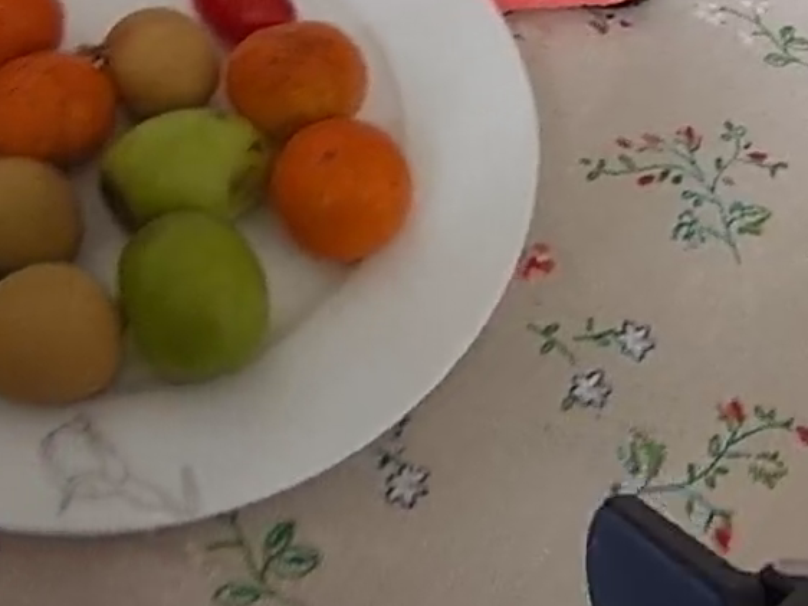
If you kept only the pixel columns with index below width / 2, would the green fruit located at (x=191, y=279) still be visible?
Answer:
yes
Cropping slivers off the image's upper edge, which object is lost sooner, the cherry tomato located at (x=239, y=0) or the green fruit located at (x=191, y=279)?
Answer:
the cherry tomato
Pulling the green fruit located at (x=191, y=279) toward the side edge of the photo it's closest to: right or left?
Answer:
left
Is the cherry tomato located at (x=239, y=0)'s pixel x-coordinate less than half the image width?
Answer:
yes
